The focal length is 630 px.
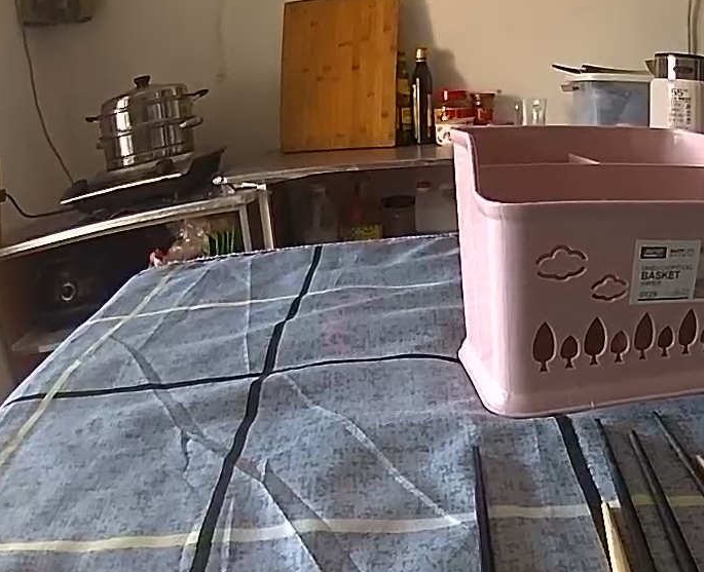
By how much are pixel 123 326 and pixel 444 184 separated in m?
1.207

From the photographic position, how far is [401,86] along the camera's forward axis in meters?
1.644

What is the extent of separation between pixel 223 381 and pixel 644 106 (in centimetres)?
135.1

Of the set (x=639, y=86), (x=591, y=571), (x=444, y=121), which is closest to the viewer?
(x=591, y=571)

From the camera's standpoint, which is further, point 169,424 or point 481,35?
point 481,35

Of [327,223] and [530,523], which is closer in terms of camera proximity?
[530,523]

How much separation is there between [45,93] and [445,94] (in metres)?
1.126

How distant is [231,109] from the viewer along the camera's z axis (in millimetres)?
1734

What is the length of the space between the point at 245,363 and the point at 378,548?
0.204 m

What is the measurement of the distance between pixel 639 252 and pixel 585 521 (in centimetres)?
13.7

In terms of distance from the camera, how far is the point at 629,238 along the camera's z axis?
0.929 feet

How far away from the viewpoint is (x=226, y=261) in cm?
66.7

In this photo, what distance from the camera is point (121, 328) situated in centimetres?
52.1

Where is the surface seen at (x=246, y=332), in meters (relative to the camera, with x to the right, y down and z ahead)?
(-0.078, 0.032, 0.462)

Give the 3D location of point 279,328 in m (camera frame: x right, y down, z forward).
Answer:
(-0.052, 0.029, 0.449)

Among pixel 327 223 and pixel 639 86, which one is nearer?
pixel 639 86

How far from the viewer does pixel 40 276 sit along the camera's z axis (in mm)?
1518

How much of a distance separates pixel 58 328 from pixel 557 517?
1.532m

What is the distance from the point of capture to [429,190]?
64.08 inches

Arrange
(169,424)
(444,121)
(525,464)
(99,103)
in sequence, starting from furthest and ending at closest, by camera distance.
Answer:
(99,103) > (444,121) > (169,424) > (525,464)

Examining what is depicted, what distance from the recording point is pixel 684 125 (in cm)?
120.6

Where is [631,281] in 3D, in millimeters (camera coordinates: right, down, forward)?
(136, -6, 291)

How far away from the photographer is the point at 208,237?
1.421 m
